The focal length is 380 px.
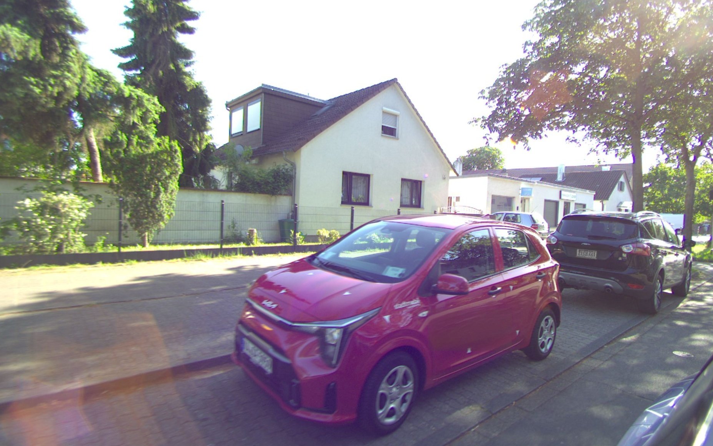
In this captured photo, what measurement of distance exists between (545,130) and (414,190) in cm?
607

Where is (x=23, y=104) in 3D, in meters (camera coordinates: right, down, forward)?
(-6.68, -2.29, 7.56)

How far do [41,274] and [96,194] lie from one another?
4286 mm

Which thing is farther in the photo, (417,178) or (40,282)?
(417,178)

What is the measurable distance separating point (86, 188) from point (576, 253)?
1044cm

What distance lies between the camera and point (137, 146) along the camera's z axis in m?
8.67

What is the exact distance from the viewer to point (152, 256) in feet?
25.5

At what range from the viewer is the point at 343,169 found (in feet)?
48.2

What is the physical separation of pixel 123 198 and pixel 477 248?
8.10 metres

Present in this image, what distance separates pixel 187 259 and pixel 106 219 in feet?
12.1

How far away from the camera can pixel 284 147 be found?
42.7 feet

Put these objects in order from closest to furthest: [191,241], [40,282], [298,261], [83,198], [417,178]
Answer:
[298,261], [40,282], [83,198], [191,241], [417,178]

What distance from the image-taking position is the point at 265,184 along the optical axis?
41.2 ft

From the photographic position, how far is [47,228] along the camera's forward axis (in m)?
7.80

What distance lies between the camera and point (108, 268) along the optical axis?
6.77m

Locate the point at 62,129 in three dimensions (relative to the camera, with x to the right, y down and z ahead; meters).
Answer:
(-7.10, -2.17, 9.10)

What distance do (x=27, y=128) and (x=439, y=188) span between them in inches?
594

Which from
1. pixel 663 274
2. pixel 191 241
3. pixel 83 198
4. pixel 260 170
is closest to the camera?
pixel 663 274

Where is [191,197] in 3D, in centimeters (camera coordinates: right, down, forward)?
(-491, -74, 1127)

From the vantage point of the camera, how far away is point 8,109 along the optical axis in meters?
7.76

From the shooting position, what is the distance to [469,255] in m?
3.99

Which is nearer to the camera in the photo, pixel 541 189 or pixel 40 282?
pixel 40 282

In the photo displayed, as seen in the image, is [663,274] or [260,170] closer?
[663,274]
